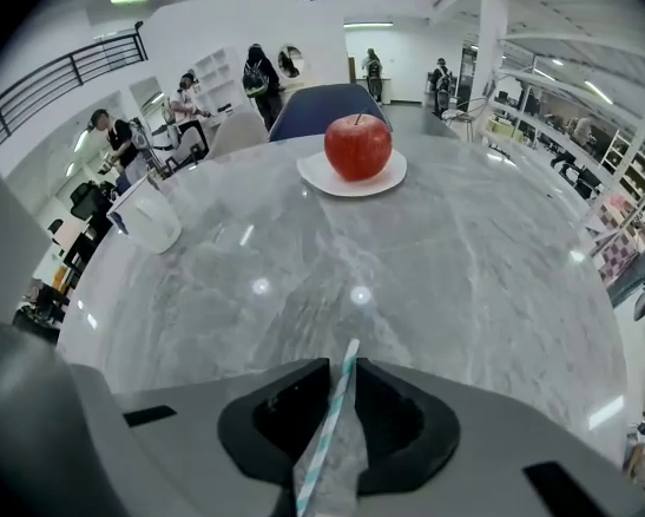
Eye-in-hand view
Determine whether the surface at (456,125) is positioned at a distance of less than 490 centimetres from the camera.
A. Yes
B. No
A
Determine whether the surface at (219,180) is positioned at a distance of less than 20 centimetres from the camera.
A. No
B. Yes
A
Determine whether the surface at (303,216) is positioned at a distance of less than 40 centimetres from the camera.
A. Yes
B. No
A
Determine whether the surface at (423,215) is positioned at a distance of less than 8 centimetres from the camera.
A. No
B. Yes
A
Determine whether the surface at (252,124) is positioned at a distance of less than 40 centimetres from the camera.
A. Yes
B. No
B
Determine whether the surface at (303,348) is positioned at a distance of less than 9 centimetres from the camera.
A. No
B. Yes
A
